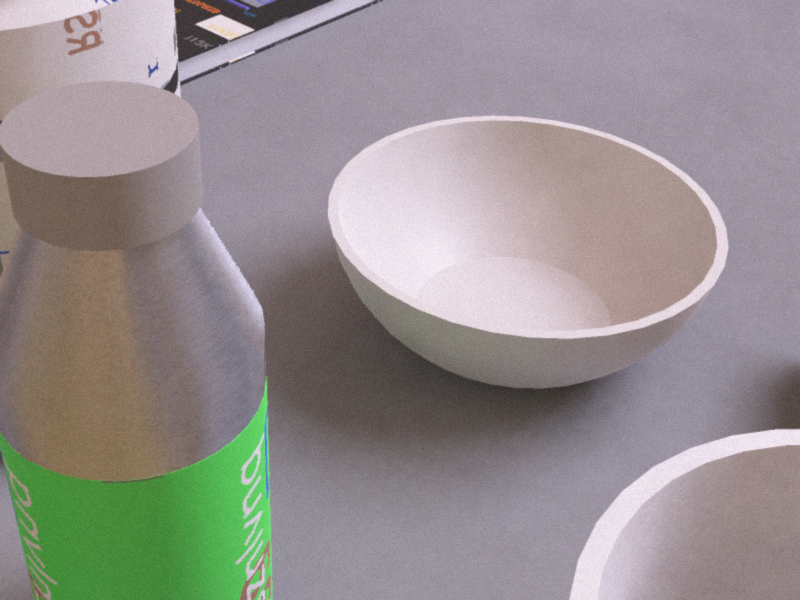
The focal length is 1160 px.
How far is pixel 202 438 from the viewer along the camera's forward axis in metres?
0.193

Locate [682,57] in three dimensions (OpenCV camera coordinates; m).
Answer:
(0.125, -0.107, 0.512)

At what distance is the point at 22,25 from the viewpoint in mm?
230

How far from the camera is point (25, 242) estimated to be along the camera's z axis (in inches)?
7.15

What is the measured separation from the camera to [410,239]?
0.365 metres

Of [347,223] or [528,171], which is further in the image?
[528,171]

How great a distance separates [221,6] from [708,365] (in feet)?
0.905

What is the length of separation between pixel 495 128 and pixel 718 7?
23.9 centimetres

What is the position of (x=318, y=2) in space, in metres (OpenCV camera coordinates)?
(-0.036, -0.132, 0.512)

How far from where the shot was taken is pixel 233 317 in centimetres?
19.3

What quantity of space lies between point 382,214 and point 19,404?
7.33 inches

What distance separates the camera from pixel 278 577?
27.4 cm

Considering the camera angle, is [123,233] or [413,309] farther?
[413,309]

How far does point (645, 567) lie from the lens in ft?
0.500

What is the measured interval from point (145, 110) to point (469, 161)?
0.203m

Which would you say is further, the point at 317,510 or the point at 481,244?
the point at 481,244

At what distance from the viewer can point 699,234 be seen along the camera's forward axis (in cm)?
33.7

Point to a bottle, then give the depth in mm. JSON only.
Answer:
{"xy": [128, 358], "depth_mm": 181}
